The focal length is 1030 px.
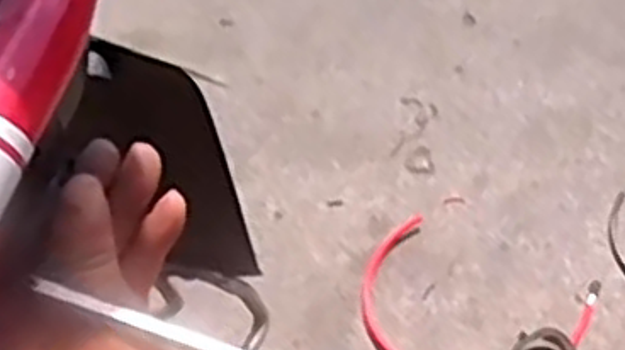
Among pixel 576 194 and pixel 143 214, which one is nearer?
pixel 143 214

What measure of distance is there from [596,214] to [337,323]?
23.7 centimetres

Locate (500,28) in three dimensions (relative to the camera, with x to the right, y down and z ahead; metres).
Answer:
(0.178, -0.140, 0.965)

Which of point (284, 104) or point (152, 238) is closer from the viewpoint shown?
point (152, 238)

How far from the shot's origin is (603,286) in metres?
0.809

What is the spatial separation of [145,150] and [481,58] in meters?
0.634

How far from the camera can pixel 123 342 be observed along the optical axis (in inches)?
12.56

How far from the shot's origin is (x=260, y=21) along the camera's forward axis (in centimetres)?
99.3

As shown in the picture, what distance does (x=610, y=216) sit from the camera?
83.9cm

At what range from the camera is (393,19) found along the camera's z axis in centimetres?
98.2

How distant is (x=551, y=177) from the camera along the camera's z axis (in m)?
0.871

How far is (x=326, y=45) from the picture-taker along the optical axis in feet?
3.169

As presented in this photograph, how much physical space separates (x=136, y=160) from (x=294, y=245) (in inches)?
19.78

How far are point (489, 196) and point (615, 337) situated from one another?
0.163 meters

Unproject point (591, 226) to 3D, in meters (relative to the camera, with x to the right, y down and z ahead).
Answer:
(0.233, 0.043, 0.837)

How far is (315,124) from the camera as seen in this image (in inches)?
36.23

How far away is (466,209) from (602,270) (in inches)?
4.94

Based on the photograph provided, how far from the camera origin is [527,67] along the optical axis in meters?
0.937

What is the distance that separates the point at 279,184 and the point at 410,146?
118 mm

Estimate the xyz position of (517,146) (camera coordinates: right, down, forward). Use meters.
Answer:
(0.180, -0.025, 0.894)
